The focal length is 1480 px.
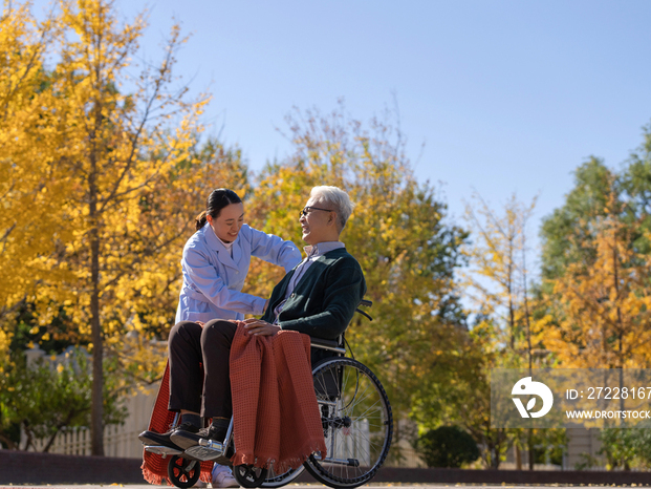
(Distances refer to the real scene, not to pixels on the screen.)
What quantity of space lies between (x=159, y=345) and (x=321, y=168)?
5.29 metres

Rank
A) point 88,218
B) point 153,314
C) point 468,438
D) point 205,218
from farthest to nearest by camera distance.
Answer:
point 468,438 > point 153,314 > point 88,218 > point 205,218

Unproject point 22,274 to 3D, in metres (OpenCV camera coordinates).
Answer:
(-3.66, 0.36, 17.86)

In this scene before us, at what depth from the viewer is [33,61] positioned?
20.7 m

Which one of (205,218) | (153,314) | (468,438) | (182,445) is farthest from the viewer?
(468,438)

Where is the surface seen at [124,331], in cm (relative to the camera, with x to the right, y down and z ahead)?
(-383, 165, 2814)

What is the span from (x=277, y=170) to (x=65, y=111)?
73.0 ft

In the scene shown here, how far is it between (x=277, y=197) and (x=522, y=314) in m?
6.53

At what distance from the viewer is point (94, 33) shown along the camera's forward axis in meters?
22.3

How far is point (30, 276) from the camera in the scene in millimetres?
18452

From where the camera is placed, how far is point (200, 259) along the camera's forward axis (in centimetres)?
831

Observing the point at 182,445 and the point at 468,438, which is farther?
the point at 468,438

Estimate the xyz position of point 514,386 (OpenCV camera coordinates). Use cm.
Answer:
(394, 297, 3091)

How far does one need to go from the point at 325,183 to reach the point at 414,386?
4968mm

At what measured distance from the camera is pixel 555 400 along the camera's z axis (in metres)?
30.6

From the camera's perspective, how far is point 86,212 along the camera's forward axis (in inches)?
837

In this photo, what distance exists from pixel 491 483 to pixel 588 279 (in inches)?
383

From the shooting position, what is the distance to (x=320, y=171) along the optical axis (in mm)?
30297

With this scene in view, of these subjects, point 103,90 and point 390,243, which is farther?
point 390,243

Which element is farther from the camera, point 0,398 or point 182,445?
point 0,398

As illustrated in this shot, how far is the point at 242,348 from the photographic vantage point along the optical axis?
6.67 m

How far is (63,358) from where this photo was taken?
35123 mm

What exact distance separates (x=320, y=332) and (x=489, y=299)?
25753mm
